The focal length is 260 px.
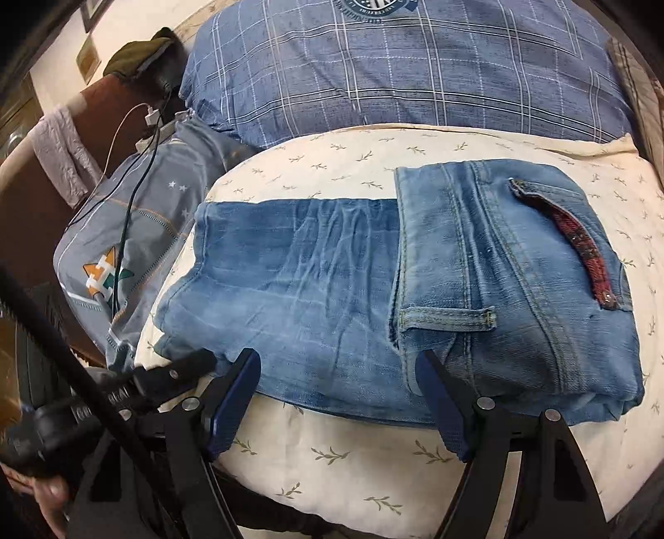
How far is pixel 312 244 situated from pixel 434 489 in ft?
0.685

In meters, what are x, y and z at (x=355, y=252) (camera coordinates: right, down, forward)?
(0.015, -0.023, 0.200)

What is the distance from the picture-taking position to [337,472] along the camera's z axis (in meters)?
0.134

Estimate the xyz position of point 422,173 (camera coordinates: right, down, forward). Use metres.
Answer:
(0.069, -0.086, 0.182)

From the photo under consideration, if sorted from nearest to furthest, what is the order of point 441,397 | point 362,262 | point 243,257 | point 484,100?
1. point 441,397
2. point 362,262
3. point 243,257
4. point 484,100

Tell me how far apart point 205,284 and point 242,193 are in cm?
16.4

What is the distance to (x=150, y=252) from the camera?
32.8 cm

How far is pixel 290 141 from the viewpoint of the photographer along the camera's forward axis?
1.292 feet

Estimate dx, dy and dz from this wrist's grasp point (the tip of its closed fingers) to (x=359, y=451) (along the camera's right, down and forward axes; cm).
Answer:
(1.4, 7.3, 1.0)

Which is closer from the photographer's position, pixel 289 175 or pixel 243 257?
pixel 243 257

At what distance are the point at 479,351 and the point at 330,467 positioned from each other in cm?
11.9

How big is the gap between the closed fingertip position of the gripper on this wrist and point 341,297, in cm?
5.9

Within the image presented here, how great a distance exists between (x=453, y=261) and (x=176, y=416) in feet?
0.523

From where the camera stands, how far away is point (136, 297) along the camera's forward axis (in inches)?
11.39

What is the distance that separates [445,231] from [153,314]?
11.05 inches

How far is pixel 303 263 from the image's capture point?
0.692ft

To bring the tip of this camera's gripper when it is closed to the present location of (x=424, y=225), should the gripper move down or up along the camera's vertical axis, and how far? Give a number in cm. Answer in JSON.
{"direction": "up", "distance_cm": 7.5}

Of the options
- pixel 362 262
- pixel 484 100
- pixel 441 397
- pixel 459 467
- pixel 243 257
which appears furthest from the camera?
pixel 484 100

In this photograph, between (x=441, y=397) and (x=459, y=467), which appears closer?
(x=441, y=397)

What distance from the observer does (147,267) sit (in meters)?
0.316

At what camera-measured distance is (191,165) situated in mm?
421

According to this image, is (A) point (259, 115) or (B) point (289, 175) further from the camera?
(A) point (259, 115)

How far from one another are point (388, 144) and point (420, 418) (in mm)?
332

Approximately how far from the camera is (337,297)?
183mm

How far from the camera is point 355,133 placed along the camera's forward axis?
14.07 inches

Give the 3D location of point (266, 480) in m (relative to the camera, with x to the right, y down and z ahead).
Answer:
(-0.051, 0.144, 0.140)

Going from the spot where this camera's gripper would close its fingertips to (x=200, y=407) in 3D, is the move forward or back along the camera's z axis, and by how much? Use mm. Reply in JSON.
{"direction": "back", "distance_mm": 60}
